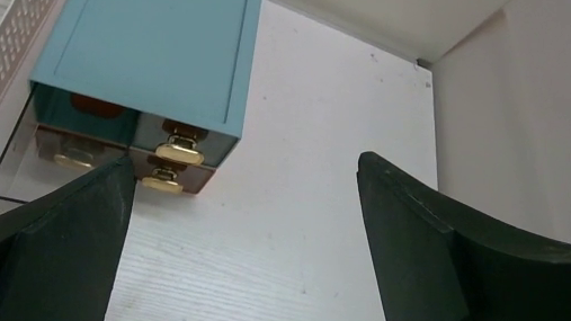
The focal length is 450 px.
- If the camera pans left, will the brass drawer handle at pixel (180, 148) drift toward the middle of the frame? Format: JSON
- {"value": "yes"}
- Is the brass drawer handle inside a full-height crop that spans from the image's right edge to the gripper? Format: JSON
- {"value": "no"}
